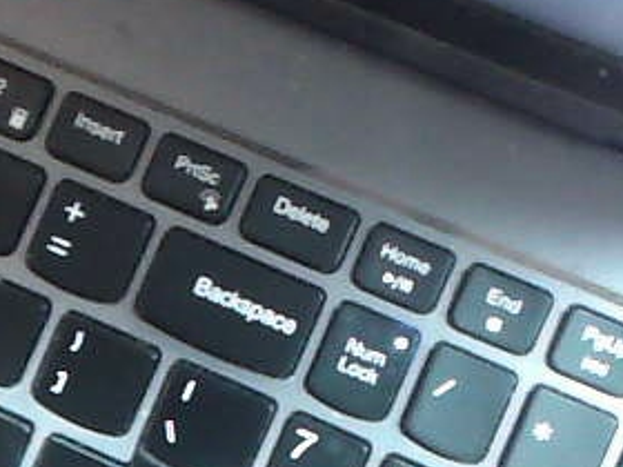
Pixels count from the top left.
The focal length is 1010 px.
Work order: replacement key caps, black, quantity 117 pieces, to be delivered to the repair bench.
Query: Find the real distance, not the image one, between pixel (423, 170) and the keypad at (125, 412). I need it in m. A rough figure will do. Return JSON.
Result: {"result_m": 0.06}
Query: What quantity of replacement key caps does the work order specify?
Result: 117 pieces
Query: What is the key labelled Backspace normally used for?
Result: It is normally used to erase the character before the cursor when typing.
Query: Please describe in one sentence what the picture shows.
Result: The picture shows a close-up, angled view of the upper right part of a laptop keyboard, with dark keys set in a grey casing.
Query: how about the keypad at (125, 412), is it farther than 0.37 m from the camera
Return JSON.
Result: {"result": false}
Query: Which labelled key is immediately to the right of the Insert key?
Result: The PrtSc key
